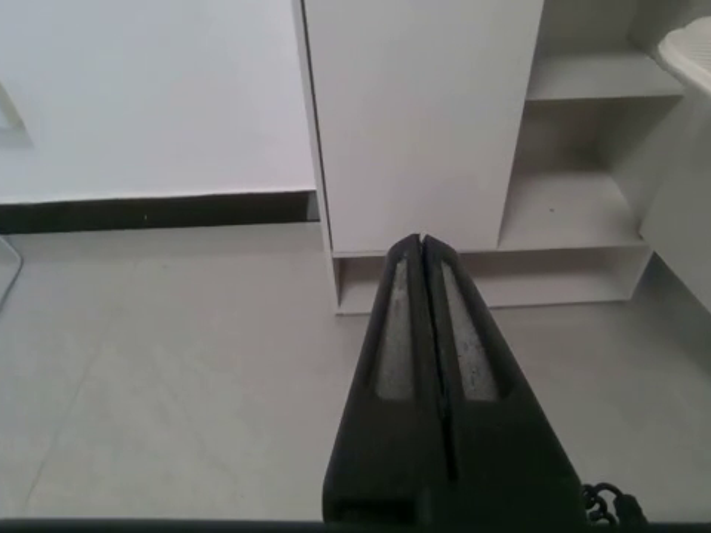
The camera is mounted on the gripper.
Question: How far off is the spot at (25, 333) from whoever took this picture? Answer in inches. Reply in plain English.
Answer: From where the picture was taken, the spot at (25, 333) is about 29 in away.

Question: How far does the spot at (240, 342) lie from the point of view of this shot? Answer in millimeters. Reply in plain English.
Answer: The distance between the lens and the spot at (240, 342) is 721 mm.

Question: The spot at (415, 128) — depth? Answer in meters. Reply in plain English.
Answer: The spot at (415, 128) has a depth from the camera of 0.53 m.

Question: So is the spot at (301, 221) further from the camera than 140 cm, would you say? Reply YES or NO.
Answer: NO

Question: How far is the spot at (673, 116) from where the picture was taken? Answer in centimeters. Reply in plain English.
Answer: The depth of the spot at (673, 116) is 58 cm.

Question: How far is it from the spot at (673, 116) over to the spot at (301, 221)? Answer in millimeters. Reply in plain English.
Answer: In the real scene, the spot at (673, 116) and the spot at (301, 221) are separated by 604 mm, point to point.

